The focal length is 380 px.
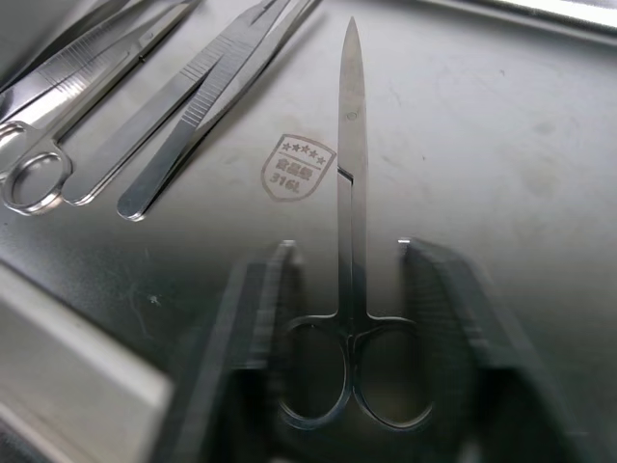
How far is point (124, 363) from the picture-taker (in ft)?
0.323

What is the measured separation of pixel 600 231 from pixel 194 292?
11.5 centimetres

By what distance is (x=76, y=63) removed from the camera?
15.9cm

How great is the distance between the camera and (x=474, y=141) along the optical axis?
123mm

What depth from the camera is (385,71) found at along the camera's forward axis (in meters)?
0.139

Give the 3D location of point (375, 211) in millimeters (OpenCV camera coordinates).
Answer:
(20, -5, 113)

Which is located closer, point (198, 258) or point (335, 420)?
point (335, 420)

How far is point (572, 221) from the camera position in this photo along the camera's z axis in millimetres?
108

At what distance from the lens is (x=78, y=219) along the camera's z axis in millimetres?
122

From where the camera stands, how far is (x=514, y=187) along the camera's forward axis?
114 millimetres

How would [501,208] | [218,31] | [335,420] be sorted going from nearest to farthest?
[335,420]
[501,208]
[218,31]

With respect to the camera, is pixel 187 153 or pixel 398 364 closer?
pixel 398 364

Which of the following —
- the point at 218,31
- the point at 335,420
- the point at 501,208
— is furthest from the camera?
the point at 218,31

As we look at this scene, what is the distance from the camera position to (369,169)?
0.121 meters

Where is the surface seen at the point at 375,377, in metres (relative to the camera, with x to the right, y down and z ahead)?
(0.016, 0.036, 0.091)

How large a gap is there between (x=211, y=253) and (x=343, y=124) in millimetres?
61

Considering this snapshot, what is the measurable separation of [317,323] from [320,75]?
91 millimetres

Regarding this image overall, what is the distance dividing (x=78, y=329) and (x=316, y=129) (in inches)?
3.66

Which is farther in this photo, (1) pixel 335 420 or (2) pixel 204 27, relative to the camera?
(2) pixel 204 27

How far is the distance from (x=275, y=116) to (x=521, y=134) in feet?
0.267

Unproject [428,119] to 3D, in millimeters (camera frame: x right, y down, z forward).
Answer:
(41, -37, 129)

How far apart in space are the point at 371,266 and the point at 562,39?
0.365 ft

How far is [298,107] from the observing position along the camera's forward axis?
0.432 feet
